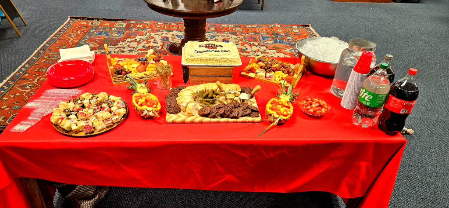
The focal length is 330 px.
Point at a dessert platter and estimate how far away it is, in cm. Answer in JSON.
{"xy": [212, 104], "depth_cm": 167.9}
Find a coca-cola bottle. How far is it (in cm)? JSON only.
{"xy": [398, 104], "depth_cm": 140.2}
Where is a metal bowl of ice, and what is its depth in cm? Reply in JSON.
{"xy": [321, 54], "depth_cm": 198.2}
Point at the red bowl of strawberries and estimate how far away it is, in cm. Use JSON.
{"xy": [314, 106], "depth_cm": 165.9}
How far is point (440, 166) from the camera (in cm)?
238.9
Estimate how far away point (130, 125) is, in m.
1.561
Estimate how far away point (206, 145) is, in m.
1.502
